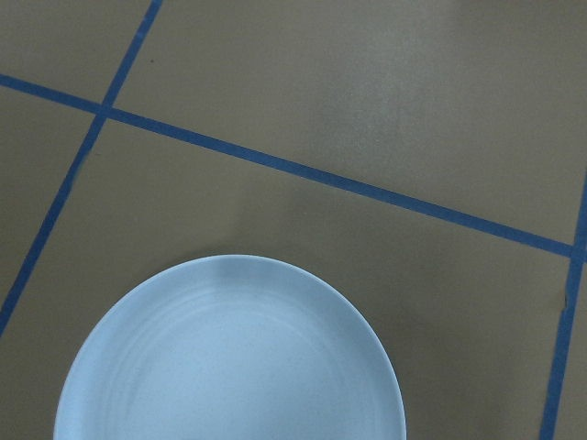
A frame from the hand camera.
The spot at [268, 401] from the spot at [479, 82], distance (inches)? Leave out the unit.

12.3

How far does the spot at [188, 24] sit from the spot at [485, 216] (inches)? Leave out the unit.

12.0

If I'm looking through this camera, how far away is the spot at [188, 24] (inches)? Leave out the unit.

15.0

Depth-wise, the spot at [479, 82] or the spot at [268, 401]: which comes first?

spot at [268, 401]

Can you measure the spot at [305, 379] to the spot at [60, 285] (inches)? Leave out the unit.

7.9

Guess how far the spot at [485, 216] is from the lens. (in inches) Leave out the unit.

13.3

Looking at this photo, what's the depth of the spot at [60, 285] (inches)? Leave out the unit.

12.9

